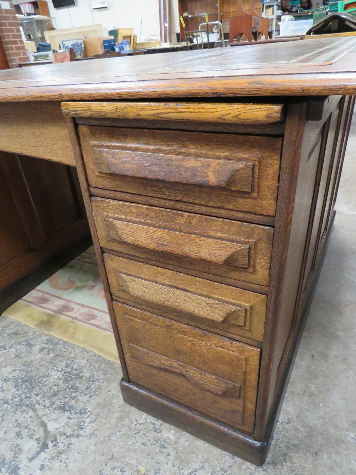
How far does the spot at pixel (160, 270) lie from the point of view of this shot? 0.902 m.
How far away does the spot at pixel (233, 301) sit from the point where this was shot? 0.839 m.
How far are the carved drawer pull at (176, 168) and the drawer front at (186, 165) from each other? 0.021 m.
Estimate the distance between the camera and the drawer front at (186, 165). 0.739 m.
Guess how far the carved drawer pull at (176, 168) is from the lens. 0.751 m.
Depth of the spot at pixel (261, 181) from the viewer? 0.703 m.
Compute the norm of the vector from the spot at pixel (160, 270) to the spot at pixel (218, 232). 0.180 m.
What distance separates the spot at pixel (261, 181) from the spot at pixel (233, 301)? 0.256 m.
